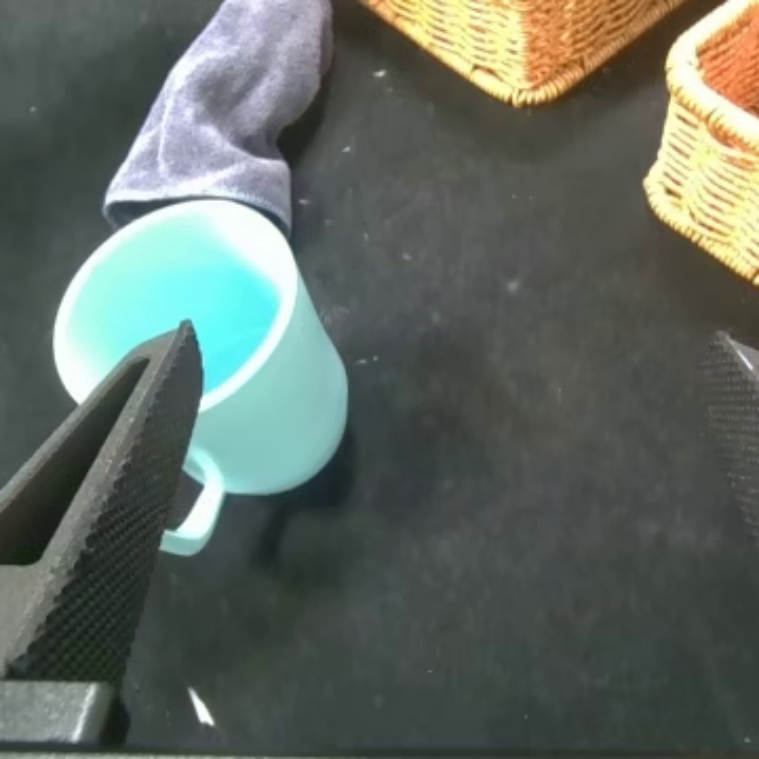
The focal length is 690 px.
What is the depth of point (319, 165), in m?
0.35
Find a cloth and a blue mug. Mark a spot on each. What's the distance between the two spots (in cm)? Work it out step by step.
Cloth: pixel (224, 117), depth ≈ 32.9 cm
Blue mug: pixel (224, 348), depth ≈ 27.4 cm
Gap across the image ≈ 11.6 cm
Depth gap = 32.9 - 27.4 = 5.5 cm
Straight-line distance = sqrt(gap across the image^2 + depth gap^2) = sqrt(11.6^2 + 5.5^2) = 12.8 cm
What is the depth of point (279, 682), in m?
0.25
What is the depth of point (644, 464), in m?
0.25
